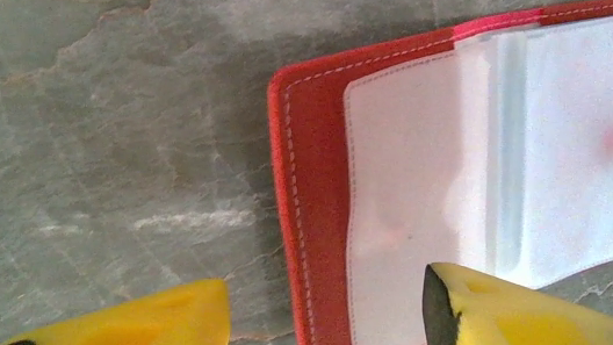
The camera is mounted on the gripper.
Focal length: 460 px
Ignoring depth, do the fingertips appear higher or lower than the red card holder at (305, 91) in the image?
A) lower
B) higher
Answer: A) lower
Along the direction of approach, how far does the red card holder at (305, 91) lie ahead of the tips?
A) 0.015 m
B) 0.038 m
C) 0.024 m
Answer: B) 0.038 m
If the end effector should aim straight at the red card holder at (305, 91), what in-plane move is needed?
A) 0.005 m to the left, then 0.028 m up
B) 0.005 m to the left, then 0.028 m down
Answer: A) 0.005 m to the left, then 0.028 m up
